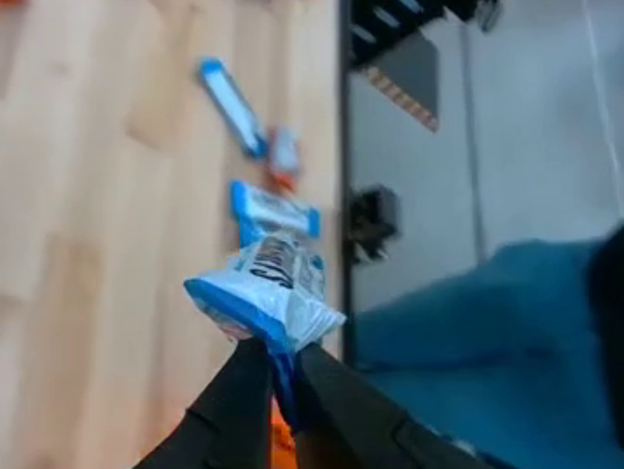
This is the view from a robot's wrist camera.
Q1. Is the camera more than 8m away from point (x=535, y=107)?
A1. no

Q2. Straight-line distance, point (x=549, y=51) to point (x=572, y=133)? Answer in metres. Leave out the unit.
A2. 0.54

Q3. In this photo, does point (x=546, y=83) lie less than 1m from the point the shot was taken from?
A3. no

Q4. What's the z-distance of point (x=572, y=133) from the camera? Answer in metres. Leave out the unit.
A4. 3.62

